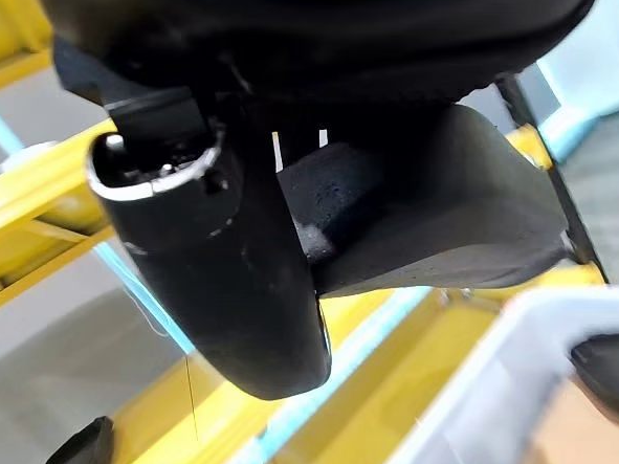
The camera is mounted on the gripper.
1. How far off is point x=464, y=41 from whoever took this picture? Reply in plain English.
The estimated depth of point x=464, y=41 from the camera is 2.1in.
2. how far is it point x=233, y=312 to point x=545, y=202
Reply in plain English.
Measured point to point, point x=233, y=312 and point x=545, y=202 are 3.6in apart.
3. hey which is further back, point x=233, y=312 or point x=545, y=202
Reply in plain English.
Measured from the camera, the farther of point x=233, y=312 and point x=545, y=202 is point x=545, y=202.
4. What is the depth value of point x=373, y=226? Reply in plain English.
Looking through the camera, point x=373, y=226 is about 3.1in away.
